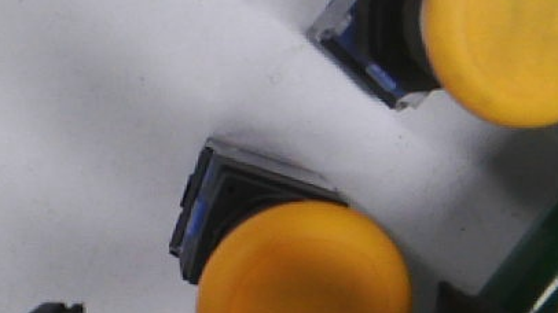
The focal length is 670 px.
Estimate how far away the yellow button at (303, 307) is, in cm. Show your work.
Actual span ≈ 3.8 cm
Endpoints: (197, 307), (410, 307)
Span in the image = 410 − 197 = 213 px
Distance from the camera = focal length × actual span / span in the image = 670 × 3.8 / 213 = 12.0 cm
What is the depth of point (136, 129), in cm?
17.8
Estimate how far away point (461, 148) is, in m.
0.195
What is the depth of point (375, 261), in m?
0.116
